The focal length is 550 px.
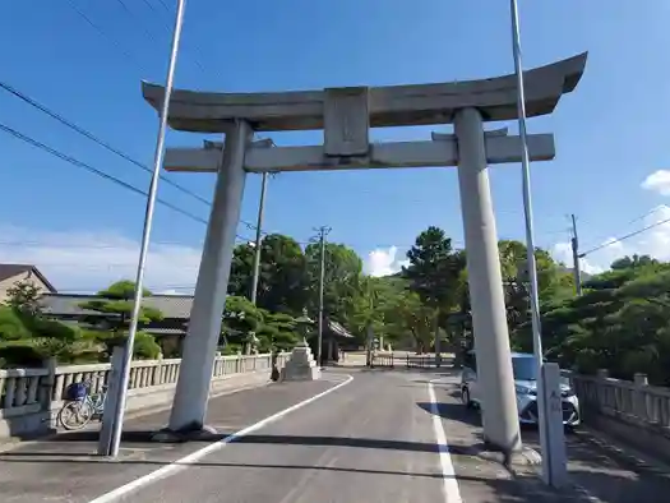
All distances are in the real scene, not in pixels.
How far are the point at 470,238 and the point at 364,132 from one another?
3001mm

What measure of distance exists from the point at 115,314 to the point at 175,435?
7.94m

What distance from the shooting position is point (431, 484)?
281 inches

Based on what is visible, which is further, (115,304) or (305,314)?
(305,314)

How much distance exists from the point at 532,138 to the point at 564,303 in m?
10.1

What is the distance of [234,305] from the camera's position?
24912mm

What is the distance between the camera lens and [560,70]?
1019 centimetres

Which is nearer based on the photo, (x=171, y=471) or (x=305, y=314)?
(x=171, y=471)

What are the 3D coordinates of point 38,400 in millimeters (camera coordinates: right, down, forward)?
(-5493, 2762, 10495)

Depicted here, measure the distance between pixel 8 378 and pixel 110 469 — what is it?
338 cm

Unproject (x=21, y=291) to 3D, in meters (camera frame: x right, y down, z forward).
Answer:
(-24.51, 3.13, 44.20)

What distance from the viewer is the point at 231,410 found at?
15.1 meters

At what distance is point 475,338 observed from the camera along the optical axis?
10.1m

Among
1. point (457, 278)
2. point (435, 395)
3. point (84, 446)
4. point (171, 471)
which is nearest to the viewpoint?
point (171, 471)

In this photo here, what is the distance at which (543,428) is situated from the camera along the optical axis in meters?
7.35

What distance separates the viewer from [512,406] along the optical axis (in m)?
9.37

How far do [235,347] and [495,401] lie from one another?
733 inches

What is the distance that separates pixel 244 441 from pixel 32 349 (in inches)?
172

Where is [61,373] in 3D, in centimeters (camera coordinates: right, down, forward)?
(-536, 239, 1108)

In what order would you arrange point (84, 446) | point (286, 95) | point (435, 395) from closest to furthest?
point (84, 446) → point (286, 95) → point (435, 395)

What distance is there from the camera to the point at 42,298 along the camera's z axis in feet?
144

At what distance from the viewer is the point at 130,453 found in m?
8.56
